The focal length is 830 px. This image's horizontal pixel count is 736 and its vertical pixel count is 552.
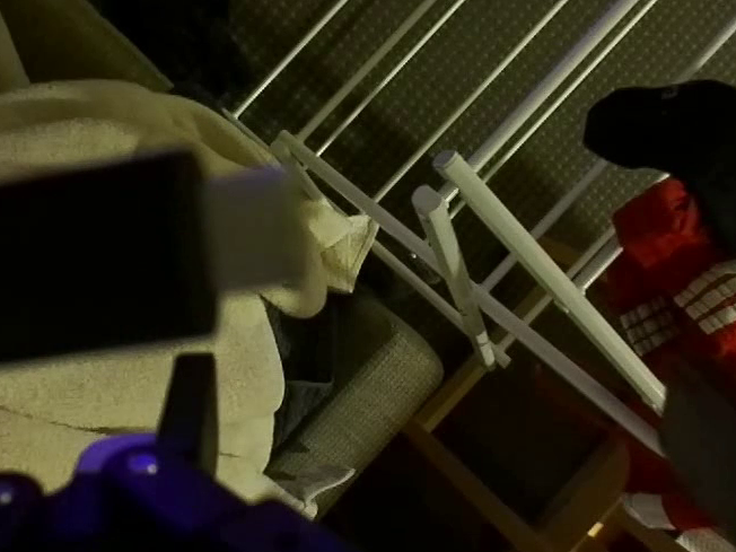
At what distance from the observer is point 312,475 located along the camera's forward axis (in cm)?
90.5

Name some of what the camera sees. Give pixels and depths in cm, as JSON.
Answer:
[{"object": "bar rack", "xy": [543, 274], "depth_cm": 53.0}]

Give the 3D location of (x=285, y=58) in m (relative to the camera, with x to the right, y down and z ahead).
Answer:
(-0.147, -0.381, 1.450)

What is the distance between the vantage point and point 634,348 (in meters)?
0.628

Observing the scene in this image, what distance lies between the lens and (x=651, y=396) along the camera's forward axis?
1.904ft

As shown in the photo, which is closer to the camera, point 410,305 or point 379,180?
point 410,305

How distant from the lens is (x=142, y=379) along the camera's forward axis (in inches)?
24.47

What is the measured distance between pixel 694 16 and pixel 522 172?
44.2 centimetres

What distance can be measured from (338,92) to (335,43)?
0.088m

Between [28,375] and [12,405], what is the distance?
0.024m

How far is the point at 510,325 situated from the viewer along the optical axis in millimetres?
707

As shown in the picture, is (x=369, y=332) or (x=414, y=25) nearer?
(x=369, y=332)

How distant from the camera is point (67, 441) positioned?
1.847 feet

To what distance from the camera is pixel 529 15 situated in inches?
62.07

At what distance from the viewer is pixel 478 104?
1570 millimetres

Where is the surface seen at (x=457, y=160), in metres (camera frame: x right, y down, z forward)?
(0.051, -0.067, 0.492)

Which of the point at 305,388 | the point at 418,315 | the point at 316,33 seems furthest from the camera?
the point at 316,33

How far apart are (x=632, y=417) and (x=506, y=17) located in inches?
42.44
